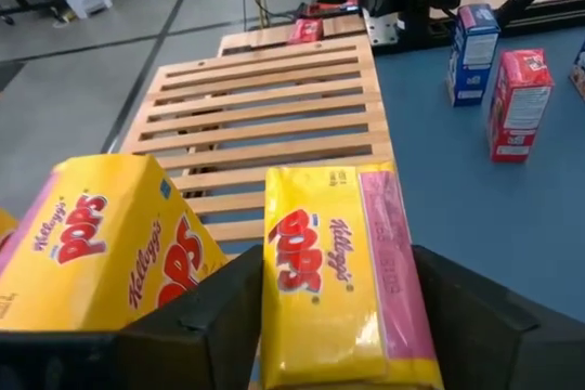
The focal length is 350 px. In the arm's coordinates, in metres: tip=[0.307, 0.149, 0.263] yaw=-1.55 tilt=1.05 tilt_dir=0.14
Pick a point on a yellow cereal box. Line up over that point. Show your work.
Yellow cereal box: pixel (112, 248)
Spot straight below the gripper: (338, 259)
Error right in the picture: about -0.068 m
Error up in the picture: about 0.001 m
Picture right, in the arm's axes = (cos(yaw), sin(yaw)) = (cos(-1.55), sin(-1.55)) = (0.021, -1.000)
Picture up, in the arm's axes = (-sin(yaw), cos(yaw)) = (1.000, 0.021)
Move = error right * picture right + error up * picture up = -0.068 * (0.021, -1.000) + 0.001 * (1.000, 0.021) = (0.000, 0.068) m
Target = tip + move = (0.307, 0.149) + (0.000, 0.068) = (0.307, 0.217) m
Distance to move = sqrt(0.000^2 + 0.068^2) = 0.068 m
Lined up already (within 0.02 m)? 0.068 >= 0.02, so no
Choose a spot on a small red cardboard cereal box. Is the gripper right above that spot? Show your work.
Small red cardboard cereal box: pixel (523, 80)
Spot straight below the gripper: (338, 259)
Error right in the picture: about 0.194 m
Error up in the picture: about 0.279 m
Picture right, in the arm's axes = (cos(yaw), sin(yaw)) = (cos(-1.55), sin(-1.55)) = (0.021, -1.000)
Picture up, in the arm's axes = (-sin(yaw), cos(yaw)) = (1.000, 0.021)
Move = error right * picture right + error up * picture up = 0.194 * (0.021, -1.000) + 0.279 * (1.000, 0.021) = (0.283, -0.188) m
Target = tip + move = (0.307, 0.149) + (0.283, -0.188) = (0.590, -0.039) m
Distance to move = sqrt(0.283^2 + (-0.188)^2) = 0.340 m
Lined up (within 0.02 m)? 0.340 >= 0.02, so no
